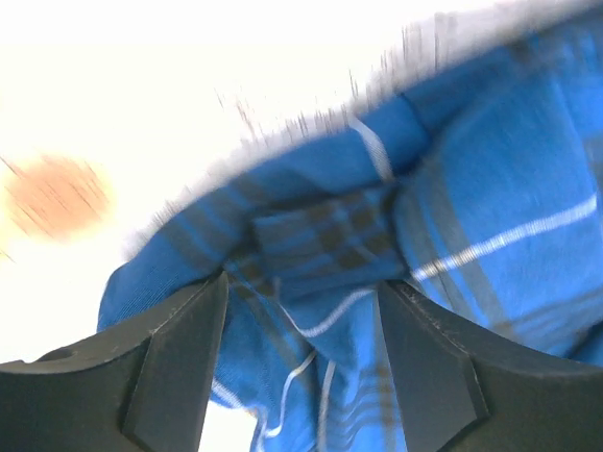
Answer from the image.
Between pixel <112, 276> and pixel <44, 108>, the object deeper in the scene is pixel <112, 276>.
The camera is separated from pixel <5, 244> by 13 cm.
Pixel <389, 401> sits 18 cm from the camera.
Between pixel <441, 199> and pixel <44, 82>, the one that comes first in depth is pixel <44, 82>.
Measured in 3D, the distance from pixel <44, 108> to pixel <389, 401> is 17 cm.
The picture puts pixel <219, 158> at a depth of 13 cm.
